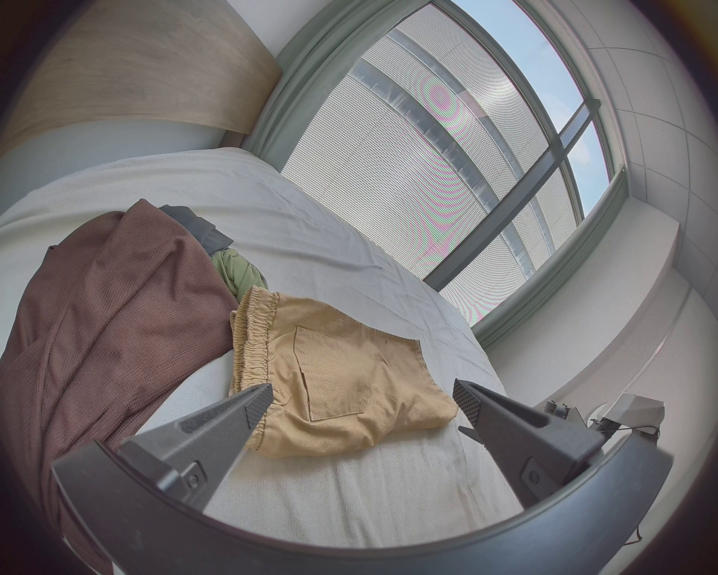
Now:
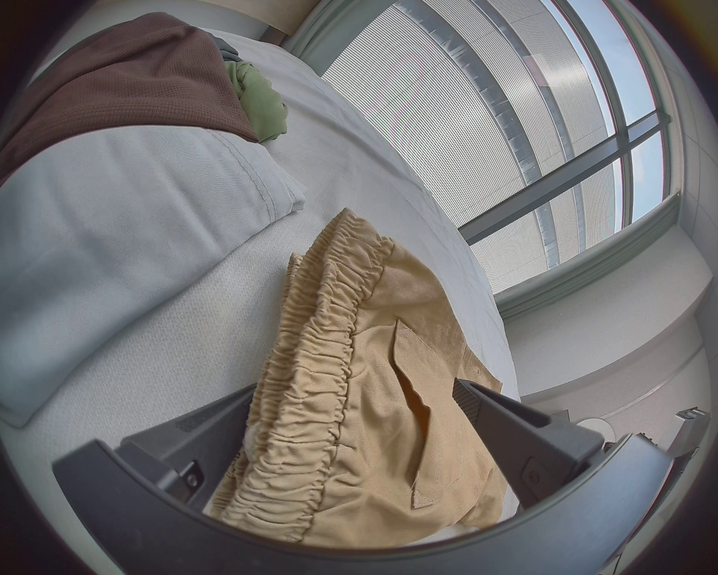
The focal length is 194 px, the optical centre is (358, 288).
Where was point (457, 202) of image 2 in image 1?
[429, 244]
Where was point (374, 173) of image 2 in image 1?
[345, 274]
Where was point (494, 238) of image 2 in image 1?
[468, 267]
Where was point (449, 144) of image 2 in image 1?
[409, 197]
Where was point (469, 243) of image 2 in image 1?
[446, 277]
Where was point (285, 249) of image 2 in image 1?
hidden
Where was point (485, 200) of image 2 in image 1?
[452, 236]
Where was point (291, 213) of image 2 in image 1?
hidden
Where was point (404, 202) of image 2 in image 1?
[374, 287]
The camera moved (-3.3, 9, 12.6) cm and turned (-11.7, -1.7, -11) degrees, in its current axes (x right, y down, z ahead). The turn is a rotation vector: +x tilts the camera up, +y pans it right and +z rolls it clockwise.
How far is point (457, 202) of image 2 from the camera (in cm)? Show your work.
In image 1: (429, 244)
Lens distortion: too large to triangulate
Depth by eye ≈ 116.0 cm
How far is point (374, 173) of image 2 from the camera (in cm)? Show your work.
In image 1: (345, 274)
Lens distortion: too large to triangulate
Depth by eye ≈ 35.3 cm
